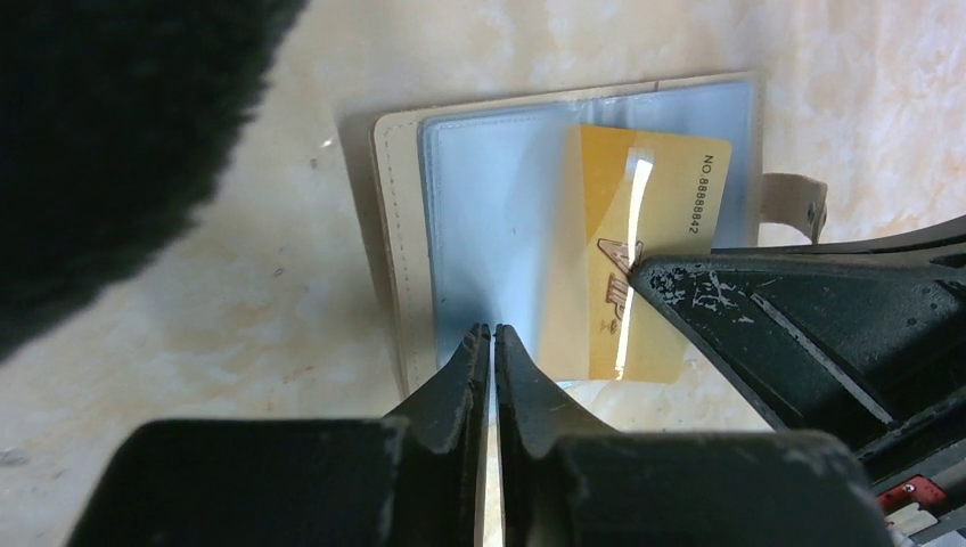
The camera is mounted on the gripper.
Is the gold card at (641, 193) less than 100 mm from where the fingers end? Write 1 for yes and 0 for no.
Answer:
1
